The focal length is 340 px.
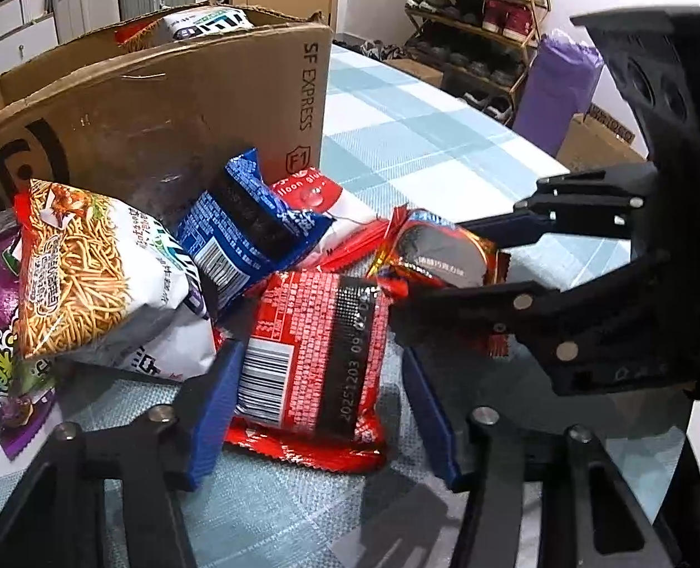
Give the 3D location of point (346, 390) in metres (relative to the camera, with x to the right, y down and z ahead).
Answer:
(-0.001, 0.046, 0.142)

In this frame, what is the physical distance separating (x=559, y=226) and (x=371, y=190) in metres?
0.17

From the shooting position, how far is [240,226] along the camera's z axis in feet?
0.56

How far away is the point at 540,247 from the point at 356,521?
278 mm

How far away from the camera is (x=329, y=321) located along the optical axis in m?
0.15

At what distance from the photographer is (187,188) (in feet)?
0.67

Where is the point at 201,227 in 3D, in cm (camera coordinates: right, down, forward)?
(-8.5, -3.2, 18.2)

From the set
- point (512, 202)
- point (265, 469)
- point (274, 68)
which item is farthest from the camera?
point (512, 202)

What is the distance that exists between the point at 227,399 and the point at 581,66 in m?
2.12

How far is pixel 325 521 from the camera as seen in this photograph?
13.8 cm

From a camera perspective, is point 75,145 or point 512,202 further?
point 512,202

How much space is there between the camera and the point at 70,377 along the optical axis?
0.484 feet

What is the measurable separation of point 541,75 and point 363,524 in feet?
7.23

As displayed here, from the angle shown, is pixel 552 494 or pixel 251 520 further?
pixel 251 520

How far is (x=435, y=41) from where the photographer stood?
2.10 meters

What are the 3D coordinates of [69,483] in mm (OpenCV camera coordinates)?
(-60, 47, 47)

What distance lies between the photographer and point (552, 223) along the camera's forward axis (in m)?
0.18

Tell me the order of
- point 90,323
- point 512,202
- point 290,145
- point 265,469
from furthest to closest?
point 512,202 > point 290,145 > point 265,469 > point 90,323

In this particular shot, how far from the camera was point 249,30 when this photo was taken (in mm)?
153

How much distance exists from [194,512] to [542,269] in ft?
1.02

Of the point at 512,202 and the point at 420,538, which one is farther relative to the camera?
the point at 512,202

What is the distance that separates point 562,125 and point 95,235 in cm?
217.2

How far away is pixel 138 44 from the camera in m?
0.17
